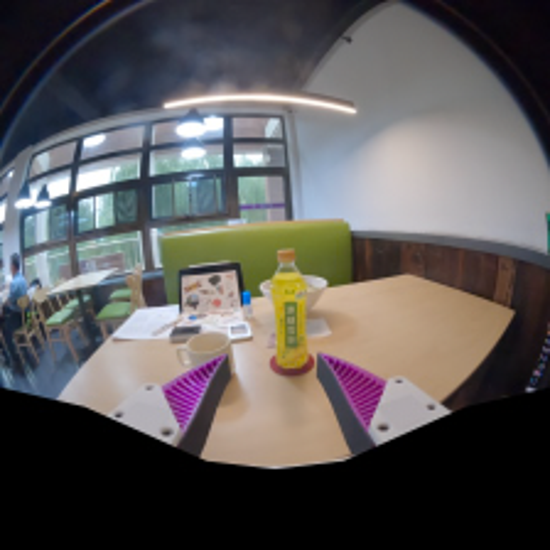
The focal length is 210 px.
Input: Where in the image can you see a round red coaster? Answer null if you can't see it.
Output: (293,371)
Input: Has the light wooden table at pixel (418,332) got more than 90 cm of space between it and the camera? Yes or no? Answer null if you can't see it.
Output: No
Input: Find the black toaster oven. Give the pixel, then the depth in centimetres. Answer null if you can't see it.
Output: null
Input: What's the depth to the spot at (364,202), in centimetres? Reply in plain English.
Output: Somewhere near 169.4 cm.
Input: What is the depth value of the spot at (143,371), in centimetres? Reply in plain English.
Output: 38.7 cm.
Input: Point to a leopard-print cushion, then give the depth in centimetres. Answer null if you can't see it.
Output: null
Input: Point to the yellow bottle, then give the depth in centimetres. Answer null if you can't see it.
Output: (290,313), 38.1 cm
